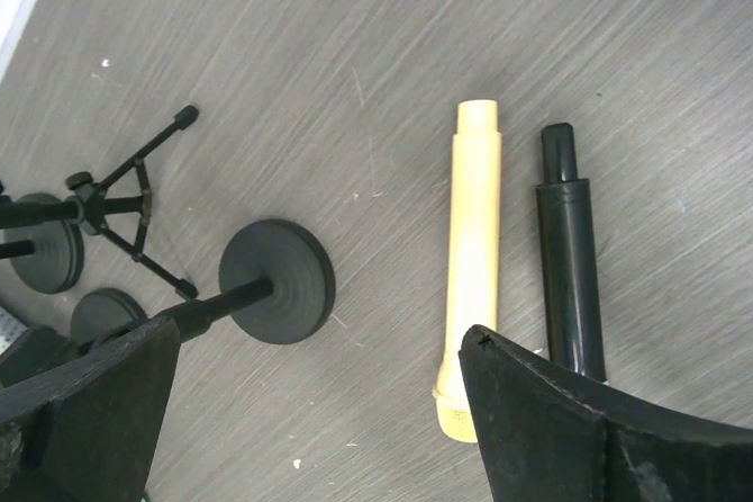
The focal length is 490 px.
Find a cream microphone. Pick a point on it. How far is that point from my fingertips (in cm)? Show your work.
Where the fingertips would meet: pixel (317, 335), depth ≈ 14.9 cm
Cream microphone: pixel (470, 308), depth ≈ 33.1 cm
Ahead = object depth - fingertip depth = 33.1 - 14.9 = 18.2 cm
Right of the fingertips ≈ 10.1 cm
Down from the fingertips ≈ 0.4 cm
Distance = √(ahead² + right² + down²) = √(18.2² + 10.1² + 0.4²) = 20.8 cm
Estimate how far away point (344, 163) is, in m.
0.381
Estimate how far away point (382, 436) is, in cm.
41.6
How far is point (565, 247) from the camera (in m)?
0.302
